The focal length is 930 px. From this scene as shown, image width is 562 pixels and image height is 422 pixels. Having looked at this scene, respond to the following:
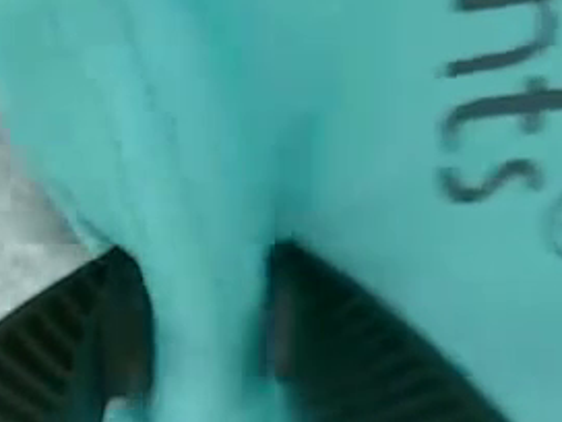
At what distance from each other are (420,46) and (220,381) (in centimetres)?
5.0

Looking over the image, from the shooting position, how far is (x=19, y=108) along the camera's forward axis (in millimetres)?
106

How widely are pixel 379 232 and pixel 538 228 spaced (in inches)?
0.78

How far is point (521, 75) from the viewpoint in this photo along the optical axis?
0.110 meters

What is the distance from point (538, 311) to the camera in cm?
12.7

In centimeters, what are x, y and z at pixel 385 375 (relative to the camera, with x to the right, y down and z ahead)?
(1.1, 1.8, 10.5)

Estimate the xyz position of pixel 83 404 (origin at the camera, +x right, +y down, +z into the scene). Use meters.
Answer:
(-0.022, 0.022, 0.107)

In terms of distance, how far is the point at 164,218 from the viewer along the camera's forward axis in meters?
0.111

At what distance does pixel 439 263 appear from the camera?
12.3 cm

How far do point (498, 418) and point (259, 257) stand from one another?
0.035m

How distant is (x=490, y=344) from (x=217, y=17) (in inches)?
2.31

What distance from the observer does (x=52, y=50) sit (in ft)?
0.330

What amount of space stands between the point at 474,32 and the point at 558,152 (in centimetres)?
1.9

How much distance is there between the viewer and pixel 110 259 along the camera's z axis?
4.51 inches

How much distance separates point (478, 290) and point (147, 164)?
4.7cm

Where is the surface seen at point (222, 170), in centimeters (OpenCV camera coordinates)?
(-0.7, -0.5, 11.0)

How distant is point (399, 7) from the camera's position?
105 millimetres

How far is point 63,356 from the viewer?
10.6 centimetres
